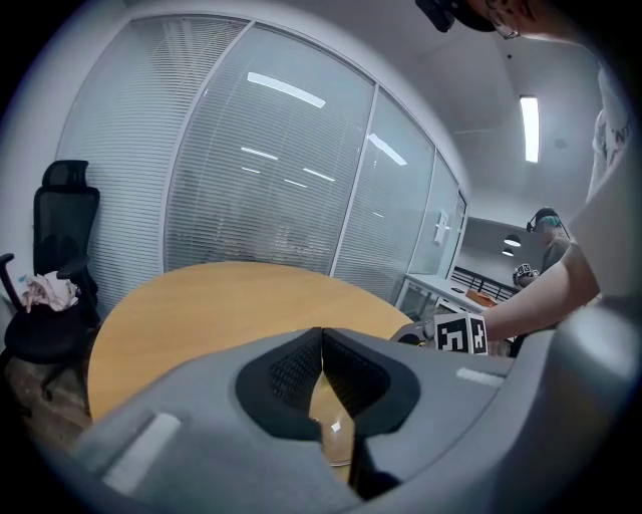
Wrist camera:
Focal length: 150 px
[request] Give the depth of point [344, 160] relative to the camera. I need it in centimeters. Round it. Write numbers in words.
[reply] Ninety-three centimetres
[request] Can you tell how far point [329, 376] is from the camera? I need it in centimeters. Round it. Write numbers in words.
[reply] Ten centimetres
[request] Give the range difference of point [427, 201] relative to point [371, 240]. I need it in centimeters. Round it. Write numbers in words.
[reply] Twenty-nine centimetres
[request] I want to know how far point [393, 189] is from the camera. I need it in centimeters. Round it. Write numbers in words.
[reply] One hundred twenty centimetres
